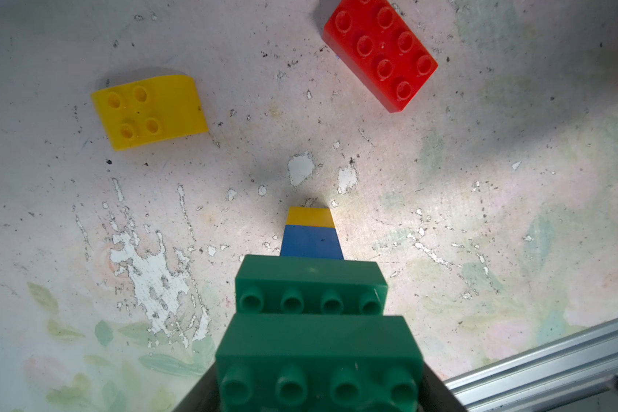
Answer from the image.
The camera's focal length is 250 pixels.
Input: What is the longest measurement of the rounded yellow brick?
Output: 59 millimetres
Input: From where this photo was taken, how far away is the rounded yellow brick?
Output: 147 millimetres
